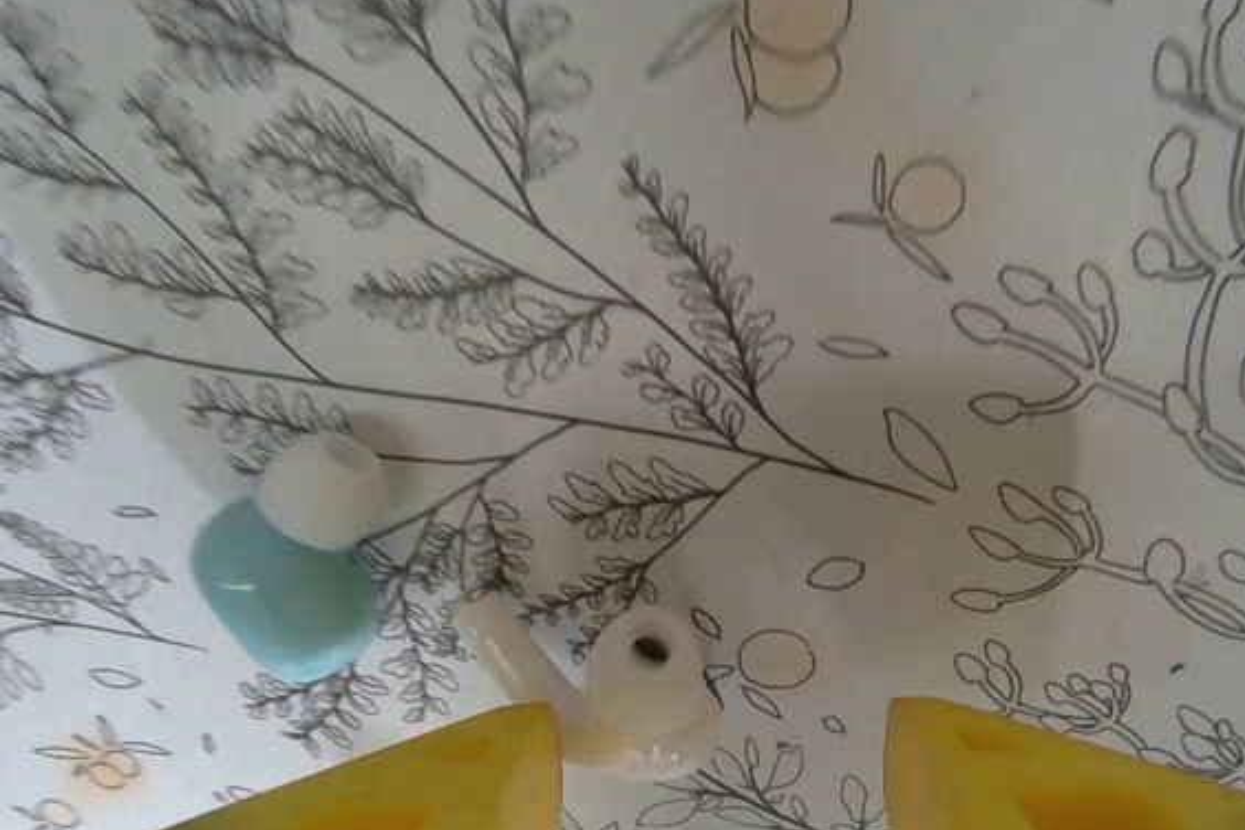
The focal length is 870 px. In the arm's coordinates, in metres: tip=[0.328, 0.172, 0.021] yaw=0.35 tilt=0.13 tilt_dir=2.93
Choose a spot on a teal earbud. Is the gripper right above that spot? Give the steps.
Teal earbud: pixel (283, 581)
Going straight down, the gripper lands at: (729, 695)
Error right in the picture ≈ -0.045 m
Error up in the picture ≈ 0.020 m
Picture right, in the arm's axes = (cos(yaw), sin(yaw)) = (cos(0.35), sin(0.35)) = (0.939, 0.343)
Picture up, in the arm's axes = (-sin(yaw), cos(yaw)) = (-0.343, 0.939)
Move = error right × picture right + error up × picture up = -0.045 × (0.939, 0.343) + 0.020 × (-0.343, 0.939) = (-0.049, 0.003) m
Target = tip + move = (0.328, 0.172) + (-0.049, 0.003) = (0.279, 0.175) m
Length of the move = √((-0.049)² + 0.003²) = 0.049 m
Lined up (within 0.02 m)? 0.049 ≥ 0.02, so no
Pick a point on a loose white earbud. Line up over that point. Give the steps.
Loose white earbud: pixel (621, 685)
Going straight down, the gripper lands at: (729, 695)
Error right in the picture ≈ -0.013 m
Error up in the picture ≈ 0.004 m
Picture right, in the arm's axes = (cos(yaw), sin(yaw)) = (cos(0.35), sin(0.35)) = (0.939, 0.343)
Picture up, in the arm's axes = (-sin(yaw), cos(yaw)) = (-0.343, 0.939)
Move = error right × picture right + error up × picture up = -0.013 × (0.939, 0.343) + 0.004 × (-0.343, 0.939) = (-0.014, -0.001) m
Target = tip + move = (0.328, 0.172) + (-0.014, -0.001) = (0.314, 0.171) m
Length of the move = √((-0.014)² + (-0.001)²) = 0.014 m
Lined up already (within 0.02 m)? 0.014 < 0.02, so yes
